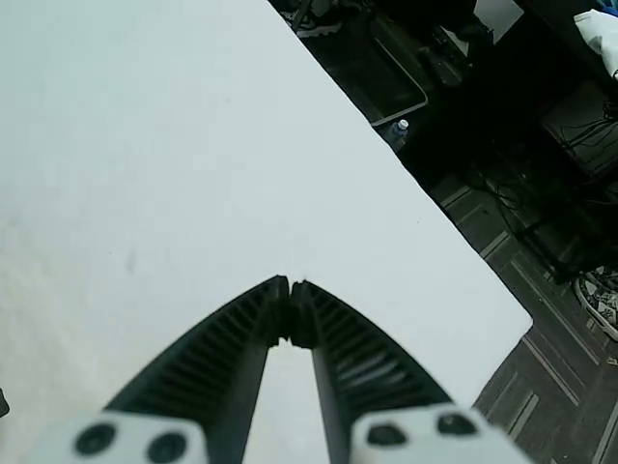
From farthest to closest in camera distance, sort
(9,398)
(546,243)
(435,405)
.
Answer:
(546,243), (9,398), (435,405)

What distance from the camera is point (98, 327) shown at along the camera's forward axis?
0.29 m

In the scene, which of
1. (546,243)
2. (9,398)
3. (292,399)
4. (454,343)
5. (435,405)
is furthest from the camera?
(546,243)

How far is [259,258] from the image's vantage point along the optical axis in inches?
14.59

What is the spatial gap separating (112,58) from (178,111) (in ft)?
0.26

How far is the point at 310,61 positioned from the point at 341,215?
0.729ft

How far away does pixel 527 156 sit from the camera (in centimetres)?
217.9

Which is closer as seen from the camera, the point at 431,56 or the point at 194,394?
the point at 194,394

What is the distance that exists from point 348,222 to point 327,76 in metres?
0.21

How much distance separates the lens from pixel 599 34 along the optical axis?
101.0cm

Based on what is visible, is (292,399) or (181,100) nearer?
(292,399)

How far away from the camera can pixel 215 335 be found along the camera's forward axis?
0.359ft

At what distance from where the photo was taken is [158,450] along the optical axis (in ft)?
0.24

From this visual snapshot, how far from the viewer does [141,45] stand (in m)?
0.44

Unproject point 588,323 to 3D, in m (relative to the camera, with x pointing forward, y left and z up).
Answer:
(1.792, -1.110, -0.372)

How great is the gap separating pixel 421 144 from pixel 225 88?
1.32 metres

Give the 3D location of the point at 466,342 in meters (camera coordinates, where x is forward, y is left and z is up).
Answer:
(0.416, -0.142, -0.105)

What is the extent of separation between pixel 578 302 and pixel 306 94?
1.79 m

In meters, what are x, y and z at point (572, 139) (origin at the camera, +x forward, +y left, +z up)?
(1.950, -1.134, 0.413)

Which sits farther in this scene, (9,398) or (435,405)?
(9,398)

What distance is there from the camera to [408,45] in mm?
2202

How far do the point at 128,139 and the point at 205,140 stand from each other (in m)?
0.07

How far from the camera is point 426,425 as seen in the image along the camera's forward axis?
0.08m
